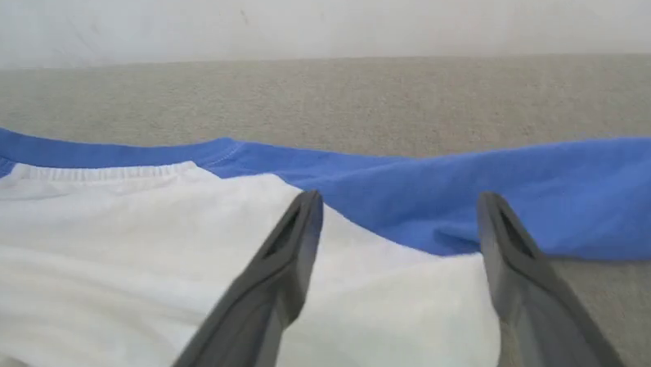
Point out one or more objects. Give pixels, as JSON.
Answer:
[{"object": "garment", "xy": [125, 227]}]

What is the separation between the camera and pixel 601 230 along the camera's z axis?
0.205 meters

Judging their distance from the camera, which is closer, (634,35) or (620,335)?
(620,335)

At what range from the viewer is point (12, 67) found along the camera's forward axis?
713 mm

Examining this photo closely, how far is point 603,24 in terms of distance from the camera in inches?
16.31

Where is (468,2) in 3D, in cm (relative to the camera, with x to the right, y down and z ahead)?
(16.6, -21.3, 44.3)

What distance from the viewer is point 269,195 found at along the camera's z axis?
26.0 centimetres

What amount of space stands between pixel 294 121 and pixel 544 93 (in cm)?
22.4

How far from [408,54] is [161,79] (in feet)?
0.951

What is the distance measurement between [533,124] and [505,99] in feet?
0.142

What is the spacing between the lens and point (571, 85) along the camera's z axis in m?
0.338

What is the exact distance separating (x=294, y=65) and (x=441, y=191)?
0.269 metres

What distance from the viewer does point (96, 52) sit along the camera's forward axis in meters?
0.647

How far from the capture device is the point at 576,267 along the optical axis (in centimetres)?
21.2

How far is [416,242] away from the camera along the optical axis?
21.9 cm

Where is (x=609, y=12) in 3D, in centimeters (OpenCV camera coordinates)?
(32.5, -19.6, 40.2)

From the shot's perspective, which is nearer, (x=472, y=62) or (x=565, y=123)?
(x=565, y=123)

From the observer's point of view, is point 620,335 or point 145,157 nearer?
point 620,335
